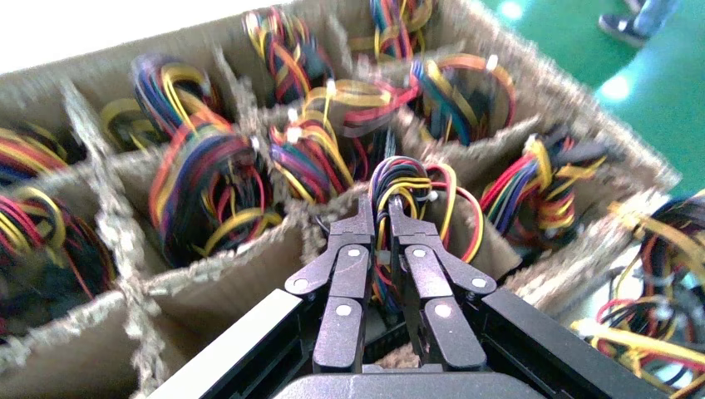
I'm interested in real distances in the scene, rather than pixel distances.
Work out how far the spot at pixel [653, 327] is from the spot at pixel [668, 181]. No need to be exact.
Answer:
~3 inches
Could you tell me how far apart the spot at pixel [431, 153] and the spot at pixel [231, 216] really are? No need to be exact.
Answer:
~5 inches
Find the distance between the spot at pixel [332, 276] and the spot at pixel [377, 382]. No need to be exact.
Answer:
~2 inches
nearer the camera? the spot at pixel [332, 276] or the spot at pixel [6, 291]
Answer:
the spot at pixel [332, 276]
